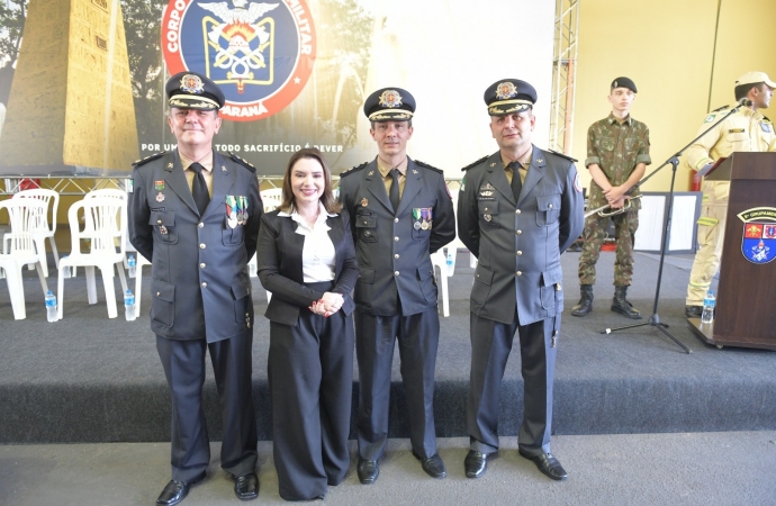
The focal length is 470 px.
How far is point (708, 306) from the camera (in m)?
3.137
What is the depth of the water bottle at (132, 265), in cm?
437.5
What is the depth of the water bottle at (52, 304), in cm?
331.4
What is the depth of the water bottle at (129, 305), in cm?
336.3
